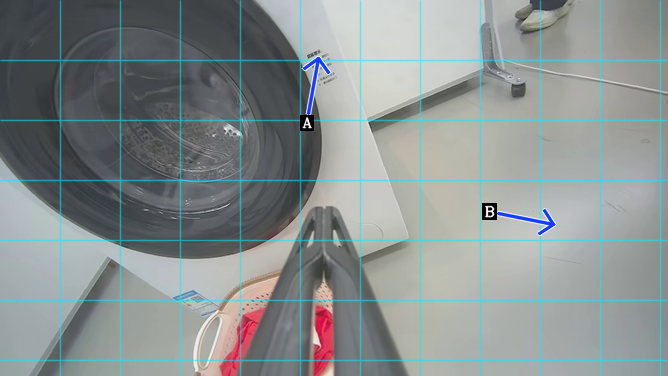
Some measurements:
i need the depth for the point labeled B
54 cm

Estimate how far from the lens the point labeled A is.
37 cm

